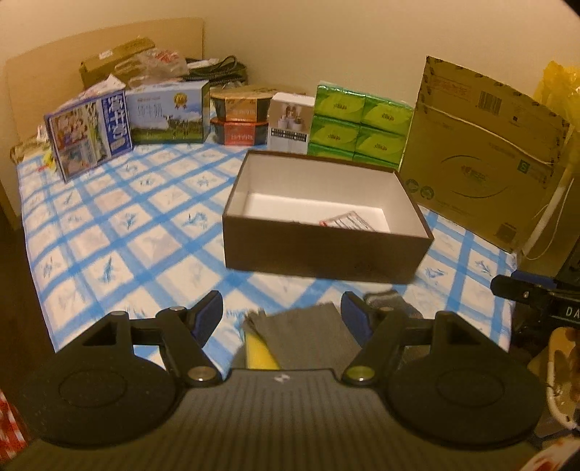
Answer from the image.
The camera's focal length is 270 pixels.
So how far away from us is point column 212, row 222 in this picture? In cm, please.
55.3 cm.

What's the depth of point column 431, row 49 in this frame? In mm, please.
814 mm.

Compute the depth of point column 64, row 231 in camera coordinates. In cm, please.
48.0 cm.

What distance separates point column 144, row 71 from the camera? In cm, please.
99.6 cm.

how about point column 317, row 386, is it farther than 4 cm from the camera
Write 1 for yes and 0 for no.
1

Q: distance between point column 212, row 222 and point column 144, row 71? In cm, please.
99.2 cm.

